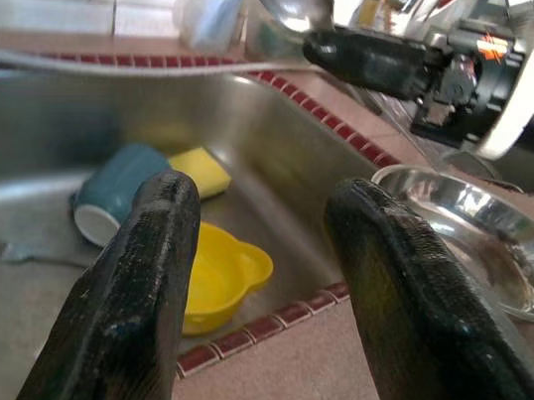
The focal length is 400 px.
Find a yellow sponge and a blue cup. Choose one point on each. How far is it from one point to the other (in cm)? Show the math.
Yellow sponge: pixel (196, 163), depth ≈ 51.7 cm
Blue cup: pixel (103, 200), depth ≈ 37.6 cm
Difference in the image plane ≈ 8.1 cm
Depth difference = 51.7 - 37.6 = 14.1 cm
Distance = √(difference in the image plane² + depth difference²) = √(8.1² + 14.1²) = 16.3 cm
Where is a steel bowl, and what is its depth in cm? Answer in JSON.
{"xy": [495, 242], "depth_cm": 30.5}
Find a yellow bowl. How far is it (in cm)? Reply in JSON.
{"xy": [230, 268], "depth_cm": 37.1}
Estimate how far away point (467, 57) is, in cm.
19.3
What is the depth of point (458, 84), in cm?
19.3
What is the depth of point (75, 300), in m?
0.062
